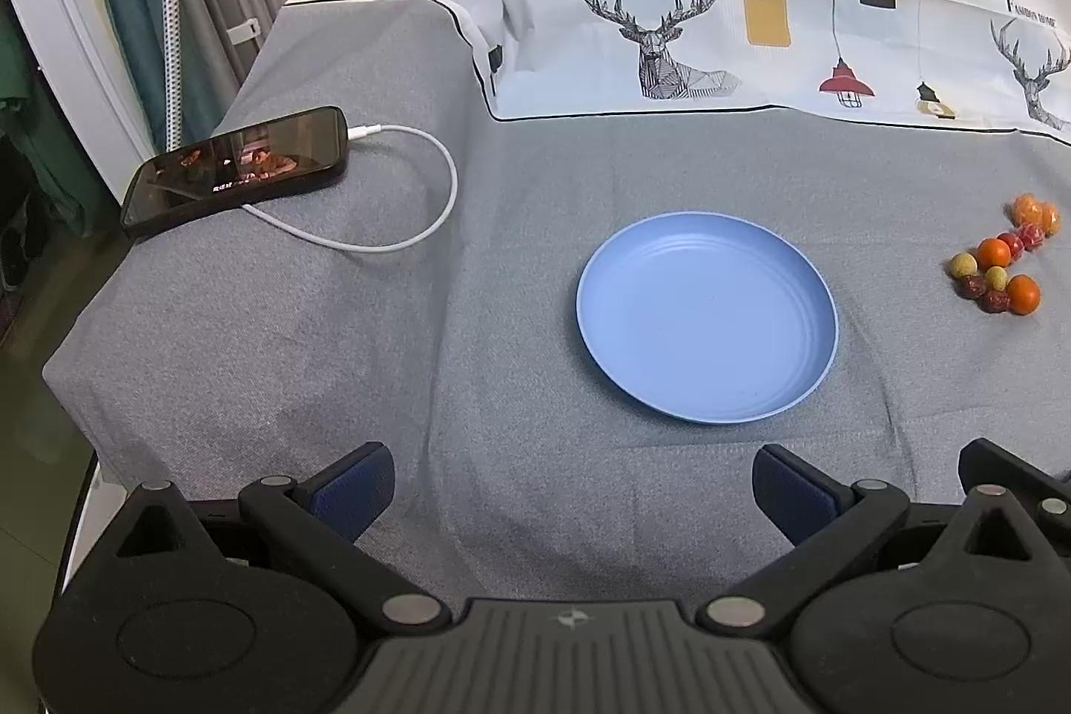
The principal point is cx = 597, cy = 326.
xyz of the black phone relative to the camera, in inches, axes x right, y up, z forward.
(-8.2, 3.4, 11.2)

